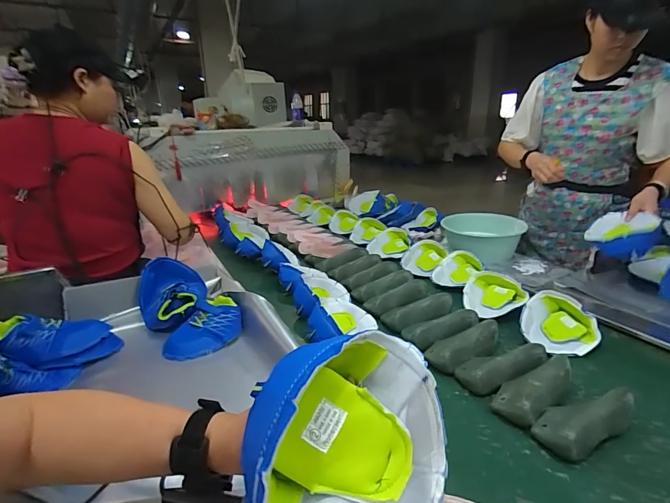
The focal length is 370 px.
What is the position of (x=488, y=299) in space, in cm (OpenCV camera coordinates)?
(46.7, 14.7, 111.6)

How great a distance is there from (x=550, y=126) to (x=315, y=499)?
1.437 metres

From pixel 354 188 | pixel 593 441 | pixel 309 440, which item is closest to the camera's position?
pixel 309 440

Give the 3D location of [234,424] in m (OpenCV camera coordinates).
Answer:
(-0.090, 0.155, 0.330)

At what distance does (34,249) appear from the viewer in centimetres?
94.3

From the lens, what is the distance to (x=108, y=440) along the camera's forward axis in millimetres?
324

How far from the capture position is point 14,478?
1.045 feet

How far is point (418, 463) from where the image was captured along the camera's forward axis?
33.0cm

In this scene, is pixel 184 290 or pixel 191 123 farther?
pixel 191 123

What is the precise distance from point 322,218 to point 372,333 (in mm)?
1735

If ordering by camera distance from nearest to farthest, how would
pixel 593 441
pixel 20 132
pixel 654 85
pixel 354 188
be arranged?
1. pixel 593 441
2. pixel 20 132
3. pixel 654 85
4. pixel 354 188

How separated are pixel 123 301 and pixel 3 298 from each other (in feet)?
0.790

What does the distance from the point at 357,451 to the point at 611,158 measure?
141.4 centimetres

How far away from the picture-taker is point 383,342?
31.6 cm

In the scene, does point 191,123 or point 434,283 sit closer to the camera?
point 434,283

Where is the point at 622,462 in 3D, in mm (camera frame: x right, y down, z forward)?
(489, 359, 625)

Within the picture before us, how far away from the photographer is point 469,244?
1.414 m

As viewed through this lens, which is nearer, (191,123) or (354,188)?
(191,123)

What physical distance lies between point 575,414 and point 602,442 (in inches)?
2.28

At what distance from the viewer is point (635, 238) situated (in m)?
1.008

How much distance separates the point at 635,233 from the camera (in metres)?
1.010

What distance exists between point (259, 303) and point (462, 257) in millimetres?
775

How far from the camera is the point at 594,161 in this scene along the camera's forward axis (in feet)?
4.113
